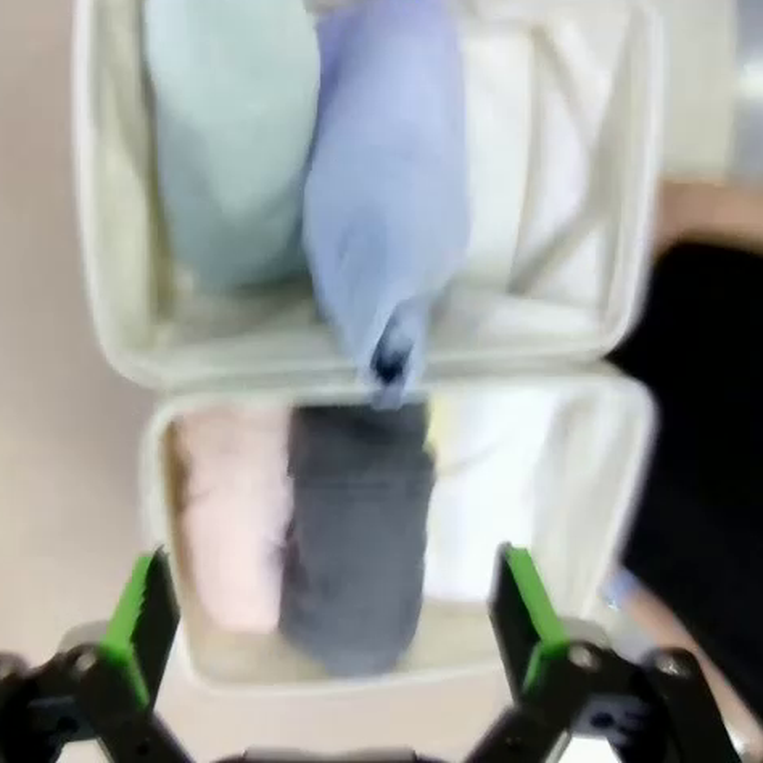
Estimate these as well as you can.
open gripper how much for the dark grey towel at pixel (361,469)? Use a full sentence.
Answer:
For the dark grey towel at pixel (361,469), the width is 78 millimeters.
In this image, which is closer: the periwinkle towel at pixel (387,219) or the dark grey towel at pixel (361,469)? Use a full sentence.
Answer:
Checking the periwinkle towel at pixel (387,219) against the dark grey towel at pixel (361,469), the one with less depth is the periwinkle towel.
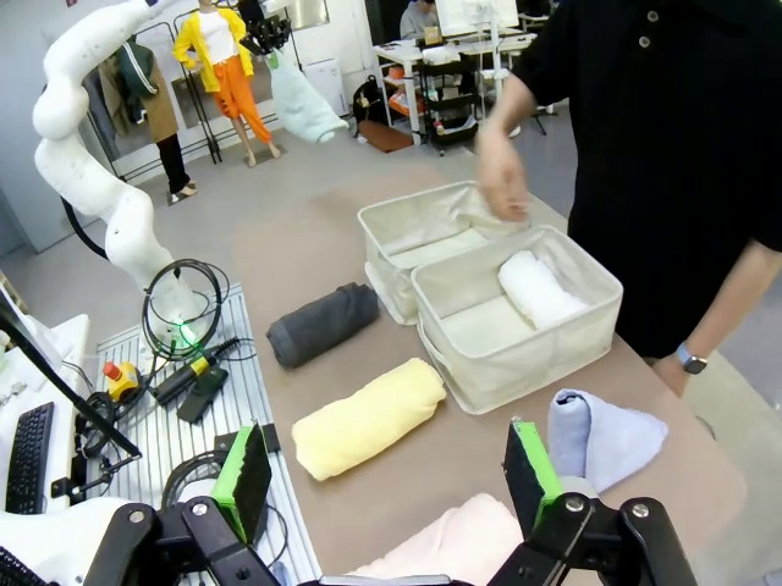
open gripper how much for the yellow roll? Use a full sentence.
Answer:
For the yellow roll, the width is 89 millimeters.
